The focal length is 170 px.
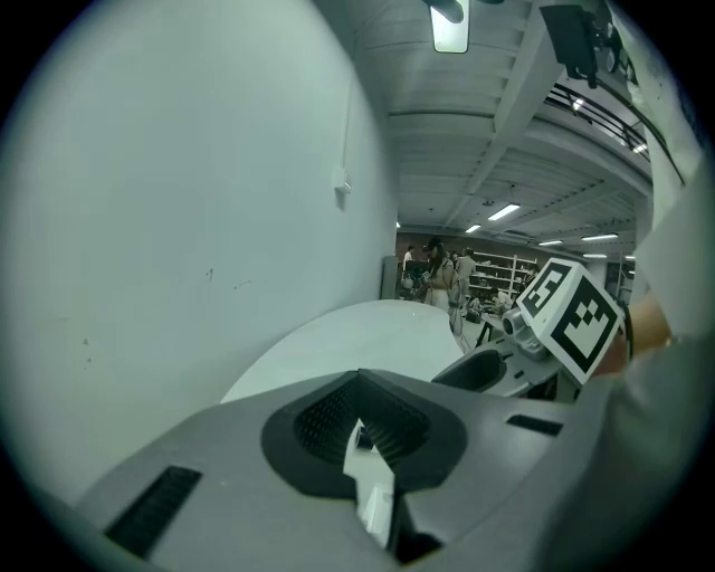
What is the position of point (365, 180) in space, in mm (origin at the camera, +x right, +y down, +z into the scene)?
(67, -677, 958)

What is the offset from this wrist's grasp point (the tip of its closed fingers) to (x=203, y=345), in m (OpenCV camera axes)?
(-0.309, 0.063, 0.148)

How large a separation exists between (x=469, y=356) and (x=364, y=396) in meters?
0.16

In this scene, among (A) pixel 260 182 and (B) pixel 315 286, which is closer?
(A) pixel 260 182

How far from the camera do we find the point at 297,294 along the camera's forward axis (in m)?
0.54

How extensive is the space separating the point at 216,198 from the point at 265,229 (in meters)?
0.14

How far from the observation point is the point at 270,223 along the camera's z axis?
1.287ft

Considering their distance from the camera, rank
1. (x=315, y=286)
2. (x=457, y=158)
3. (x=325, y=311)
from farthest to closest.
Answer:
(x=457, y=158) → (x=325, y=311) → (x=315, y=286)

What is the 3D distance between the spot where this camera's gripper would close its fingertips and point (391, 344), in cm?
42.2

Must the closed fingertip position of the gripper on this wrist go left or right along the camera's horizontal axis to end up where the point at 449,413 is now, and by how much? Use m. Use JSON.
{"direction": "right", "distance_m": 0.028}

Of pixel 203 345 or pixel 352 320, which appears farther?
pixel 352 320

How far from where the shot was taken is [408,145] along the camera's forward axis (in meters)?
1.81

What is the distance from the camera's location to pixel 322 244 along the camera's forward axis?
63.0cm

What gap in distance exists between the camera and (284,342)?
17.89 inches

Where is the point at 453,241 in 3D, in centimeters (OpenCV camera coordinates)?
(285.4, -133.7, 443.5)

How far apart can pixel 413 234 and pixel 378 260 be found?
3.67m

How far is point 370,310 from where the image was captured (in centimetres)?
82.9

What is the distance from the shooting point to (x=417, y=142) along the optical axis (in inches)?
67.50

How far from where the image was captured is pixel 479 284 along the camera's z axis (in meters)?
4.31

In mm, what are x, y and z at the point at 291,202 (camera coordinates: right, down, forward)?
(-187, -247, 443)

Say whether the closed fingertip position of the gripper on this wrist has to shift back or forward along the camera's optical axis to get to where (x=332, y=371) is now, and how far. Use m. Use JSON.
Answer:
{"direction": "forward", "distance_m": 0.249}

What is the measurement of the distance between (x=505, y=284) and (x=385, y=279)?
4726mm

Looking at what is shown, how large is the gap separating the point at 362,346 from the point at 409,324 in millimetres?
283

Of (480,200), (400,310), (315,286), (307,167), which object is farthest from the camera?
(480,200)

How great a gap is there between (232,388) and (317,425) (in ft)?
1.07

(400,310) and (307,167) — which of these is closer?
(307,167)

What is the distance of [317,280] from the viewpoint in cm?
64.0
